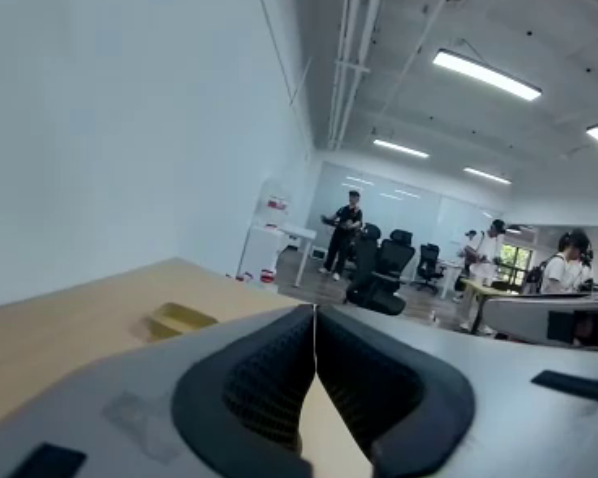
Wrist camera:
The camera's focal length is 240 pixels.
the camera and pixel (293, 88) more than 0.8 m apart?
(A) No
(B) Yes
B
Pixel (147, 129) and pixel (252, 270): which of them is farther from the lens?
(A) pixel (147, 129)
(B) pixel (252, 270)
B
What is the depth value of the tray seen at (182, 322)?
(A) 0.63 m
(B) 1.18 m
A
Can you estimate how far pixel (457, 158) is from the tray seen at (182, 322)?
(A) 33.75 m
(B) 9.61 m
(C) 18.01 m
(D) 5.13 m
D
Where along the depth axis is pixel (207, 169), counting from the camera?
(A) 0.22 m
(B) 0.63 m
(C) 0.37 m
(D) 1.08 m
D
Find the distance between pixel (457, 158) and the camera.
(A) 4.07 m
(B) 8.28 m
A
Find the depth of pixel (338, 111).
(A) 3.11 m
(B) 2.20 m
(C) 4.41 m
A
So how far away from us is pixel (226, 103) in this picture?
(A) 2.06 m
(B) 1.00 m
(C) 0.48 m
B
